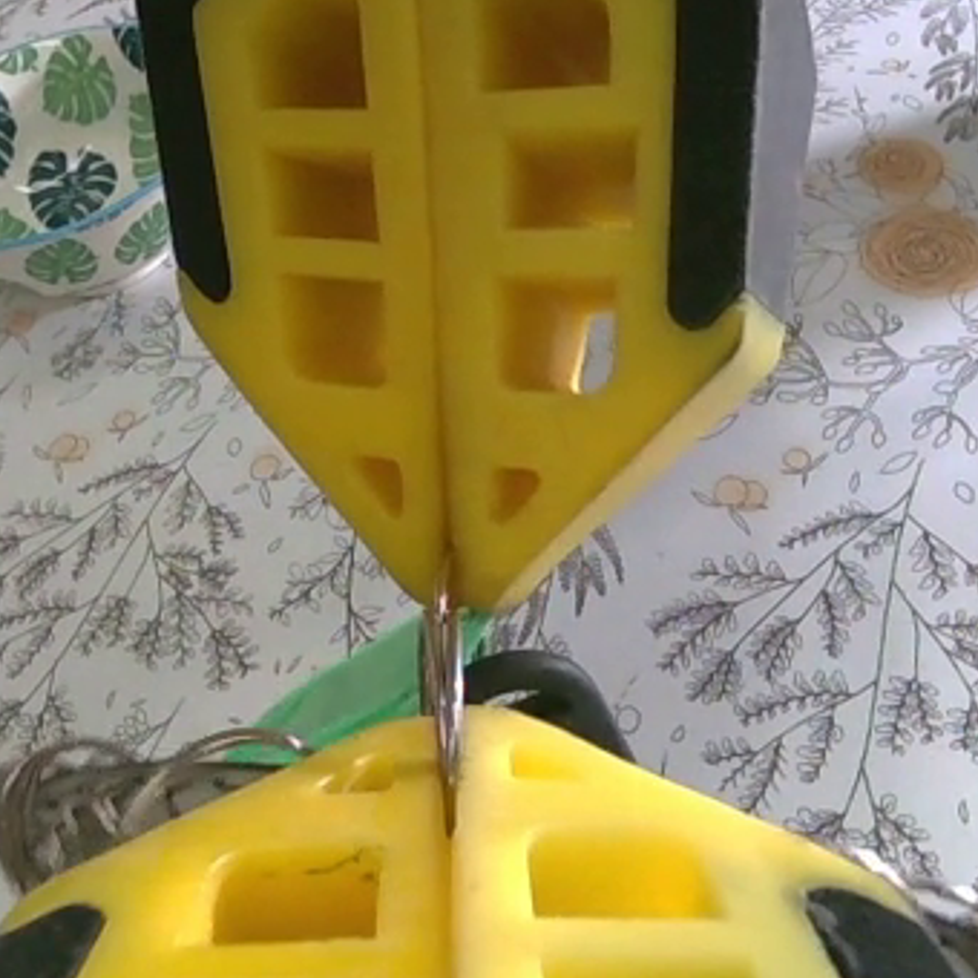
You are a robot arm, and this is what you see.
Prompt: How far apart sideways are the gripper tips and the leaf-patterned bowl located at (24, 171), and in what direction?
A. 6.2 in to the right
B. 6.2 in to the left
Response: B

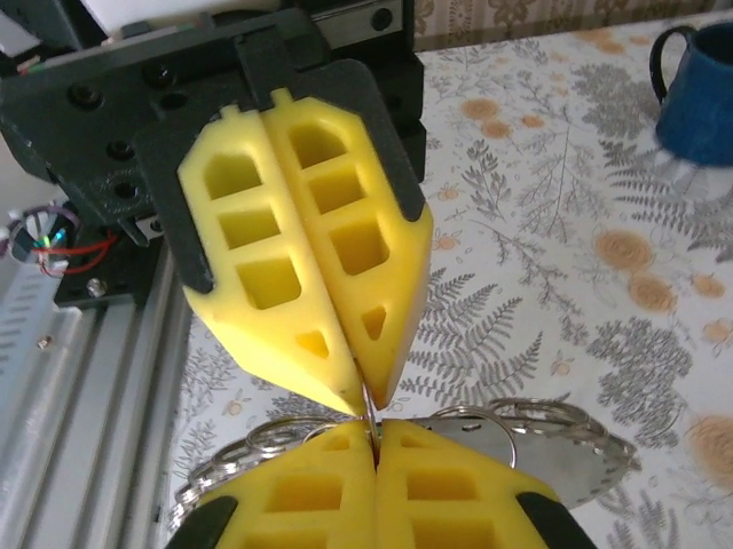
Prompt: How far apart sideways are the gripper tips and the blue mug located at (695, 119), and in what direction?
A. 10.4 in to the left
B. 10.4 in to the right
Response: B

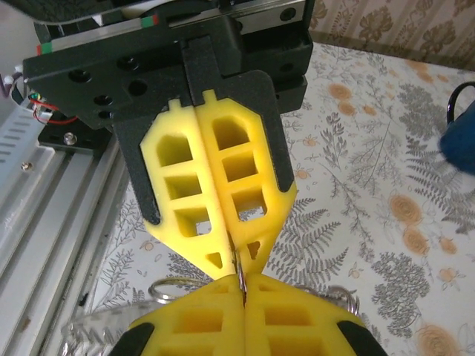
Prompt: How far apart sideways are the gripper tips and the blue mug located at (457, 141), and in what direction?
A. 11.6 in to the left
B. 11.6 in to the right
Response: B

